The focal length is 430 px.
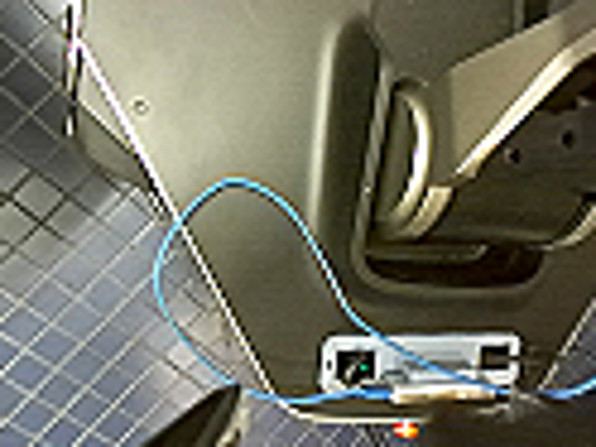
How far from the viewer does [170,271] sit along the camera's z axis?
0.69 metres

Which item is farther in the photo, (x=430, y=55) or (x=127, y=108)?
(x=430, y=55)

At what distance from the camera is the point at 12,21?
0.56 metres

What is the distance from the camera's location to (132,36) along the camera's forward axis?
32.2 centimetres

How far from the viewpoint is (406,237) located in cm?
34.0

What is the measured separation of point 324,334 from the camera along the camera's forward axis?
383 mm

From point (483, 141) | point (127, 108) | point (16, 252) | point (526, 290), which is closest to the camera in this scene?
point (483, 141)

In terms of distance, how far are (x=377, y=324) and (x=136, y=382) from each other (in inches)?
19.13

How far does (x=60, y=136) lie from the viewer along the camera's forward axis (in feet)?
2.00

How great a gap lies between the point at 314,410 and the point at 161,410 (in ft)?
1.47

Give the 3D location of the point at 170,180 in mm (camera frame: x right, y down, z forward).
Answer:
(-99, -33, 336)

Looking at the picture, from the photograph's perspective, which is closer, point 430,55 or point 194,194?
point 194,194

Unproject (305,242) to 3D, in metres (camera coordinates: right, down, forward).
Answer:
(0.006, 0.017, 0.372)

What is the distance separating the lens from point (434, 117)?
11.96 inches

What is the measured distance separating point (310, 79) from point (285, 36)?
0.127 feet

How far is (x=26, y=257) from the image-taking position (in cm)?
62.4

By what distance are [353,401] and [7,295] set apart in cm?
53.3

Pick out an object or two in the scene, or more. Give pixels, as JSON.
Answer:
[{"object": "blue cable", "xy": [271, 194]}]
